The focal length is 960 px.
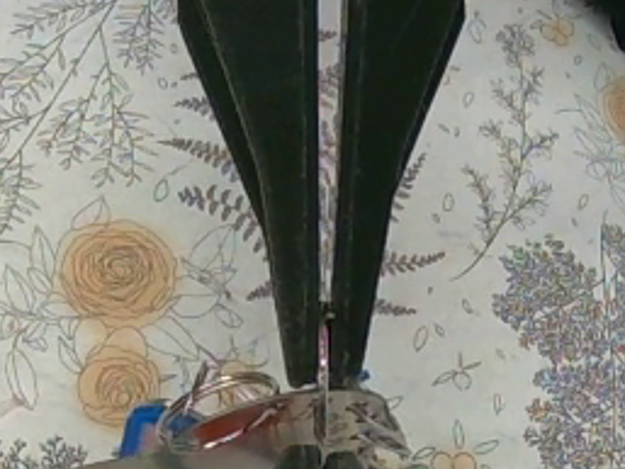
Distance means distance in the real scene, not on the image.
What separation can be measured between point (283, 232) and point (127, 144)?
21.1cm

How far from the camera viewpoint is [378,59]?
0.445 feet

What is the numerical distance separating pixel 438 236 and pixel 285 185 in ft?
0.73

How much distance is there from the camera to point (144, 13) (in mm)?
376

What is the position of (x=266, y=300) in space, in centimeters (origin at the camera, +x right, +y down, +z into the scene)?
(-1.6, 2.3, 33.0)

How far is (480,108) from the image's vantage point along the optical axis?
395mm

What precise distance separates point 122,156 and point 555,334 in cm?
17.0

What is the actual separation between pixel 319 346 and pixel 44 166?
0.20m

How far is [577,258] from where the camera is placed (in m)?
0.37

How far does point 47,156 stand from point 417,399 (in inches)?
6.02

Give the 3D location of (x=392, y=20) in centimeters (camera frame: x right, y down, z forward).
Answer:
(1.1, -2.8, 13.3)

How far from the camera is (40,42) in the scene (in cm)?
35.8

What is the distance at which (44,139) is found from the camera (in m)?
0.34

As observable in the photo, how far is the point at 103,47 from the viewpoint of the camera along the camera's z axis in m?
0.36

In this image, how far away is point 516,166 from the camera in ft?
1.26

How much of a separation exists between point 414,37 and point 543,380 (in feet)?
0.76

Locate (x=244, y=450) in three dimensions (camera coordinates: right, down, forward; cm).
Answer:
(-1.2, 3.7, 16.2)

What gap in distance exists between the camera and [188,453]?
16.5 cm
